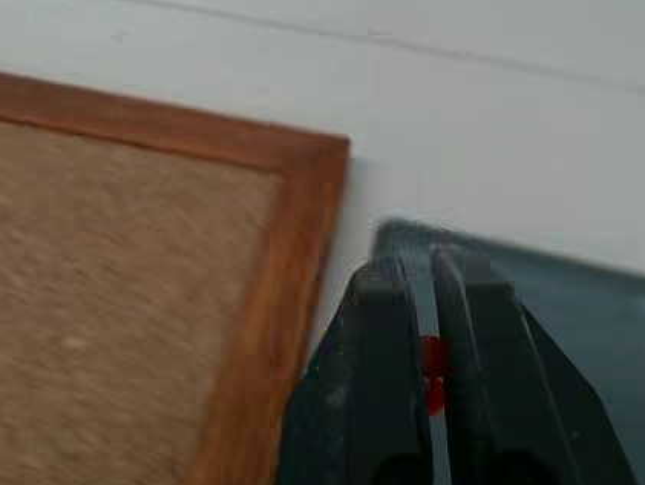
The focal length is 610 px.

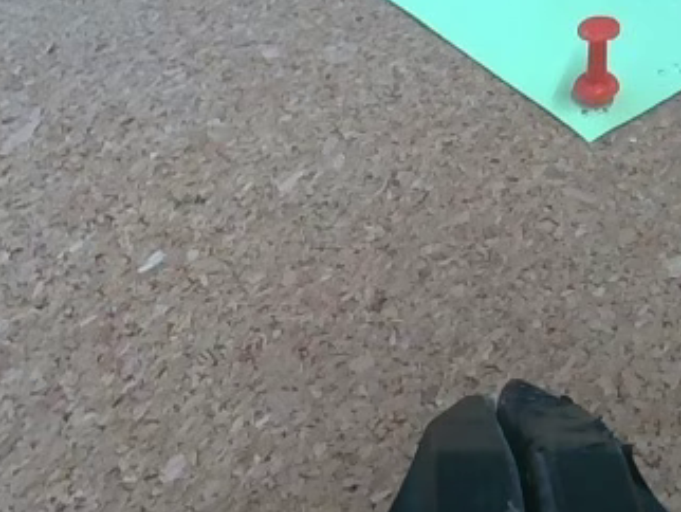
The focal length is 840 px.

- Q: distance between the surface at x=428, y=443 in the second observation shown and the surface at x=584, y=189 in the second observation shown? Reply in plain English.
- As the crow flies, the surface at x=428, y=443 in the second observation shown to the surface at x=584, y=189 in the second observation shown is 64 mm.
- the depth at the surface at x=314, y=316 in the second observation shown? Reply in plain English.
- The distance between the lens and the surface at x=314, y=316 in the second observation shown is 120 mm.
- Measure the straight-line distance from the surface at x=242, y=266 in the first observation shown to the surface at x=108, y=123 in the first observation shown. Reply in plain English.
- A string stretched from the surface at x=242, y=266 in the first observation shown to the surface at x=108, y=123 in the first observation shown would measure 74 mm.
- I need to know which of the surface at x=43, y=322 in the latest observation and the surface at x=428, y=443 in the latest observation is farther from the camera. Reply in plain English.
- Comparing how far the surface at x=43, y=322 in the latest observation and the surface at x=428, y=443 in the latest observation are from the camera, the farther is the surface at x=43, y=322 in the latest observation.
